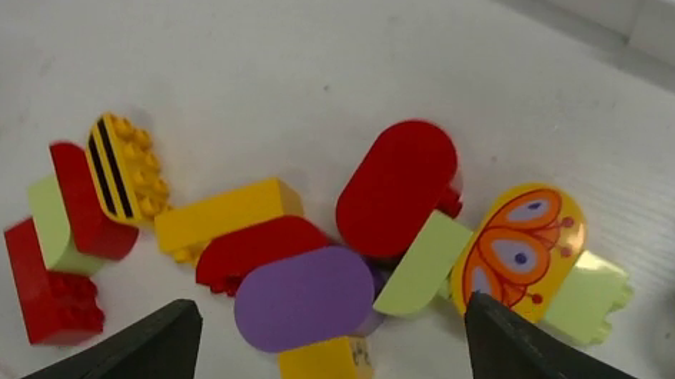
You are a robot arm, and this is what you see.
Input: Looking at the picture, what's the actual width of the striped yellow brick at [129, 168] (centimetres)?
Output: 3.6 centimetres.
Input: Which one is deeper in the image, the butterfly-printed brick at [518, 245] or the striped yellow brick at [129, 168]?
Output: The striped yellow brick.
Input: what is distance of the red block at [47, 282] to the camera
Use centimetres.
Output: 27.7 centimetres.
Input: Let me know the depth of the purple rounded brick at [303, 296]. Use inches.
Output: 9.3 inches.
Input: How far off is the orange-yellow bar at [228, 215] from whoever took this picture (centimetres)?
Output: 25.6 centimetres.
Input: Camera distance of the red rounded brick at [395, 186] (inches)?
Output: 9.4 inches.
